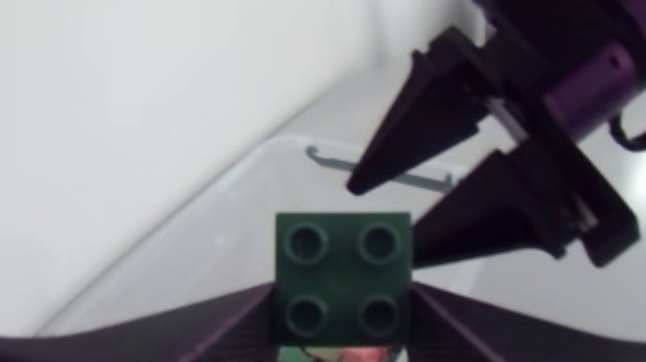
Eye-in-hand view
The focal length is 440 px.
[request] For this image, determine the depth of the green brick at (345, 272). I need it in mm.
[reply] 97 mm
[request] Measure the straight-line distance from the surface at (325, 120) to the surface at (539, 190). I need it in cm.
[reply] 60.2 cm
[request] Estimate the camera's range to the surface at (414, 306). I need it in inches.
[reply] 3.7 in
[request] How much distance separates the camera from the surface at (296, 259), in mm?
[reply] 96 mm
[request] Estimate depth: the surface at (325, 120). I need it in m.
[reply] 0.740 m
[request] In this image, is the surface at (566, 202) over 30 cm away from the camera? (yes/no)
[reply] No
